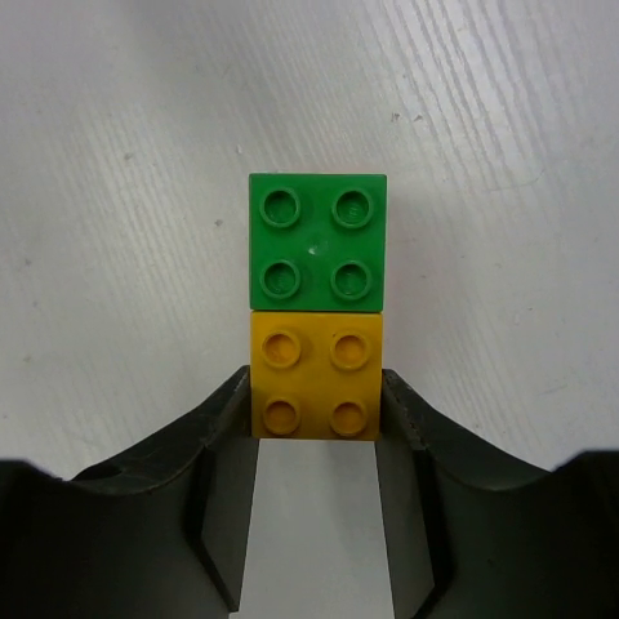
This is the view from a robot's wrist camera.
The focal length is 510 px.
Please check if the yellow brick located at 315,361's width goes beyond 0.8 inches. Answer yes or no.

Yes

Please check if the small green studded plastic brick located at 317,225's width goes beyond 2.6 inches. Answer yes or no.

No

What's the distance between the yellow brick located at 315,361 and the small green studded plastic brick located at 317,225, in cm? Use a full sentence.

Between the yellow brick located at 315,361 and the small green studded plastic brick located at 317,225, the distance is 3.2 centimetres.

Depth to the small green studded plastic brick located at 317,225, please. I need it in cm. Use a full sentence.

Measured from the camera, the small green studded plastic brick located at 317,225 is 11.6 centimetres away.

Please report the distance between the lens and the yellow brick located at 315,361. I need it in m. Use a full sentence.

From the lens, the yellow brick located at 315,361 is about 0.121 metres away.

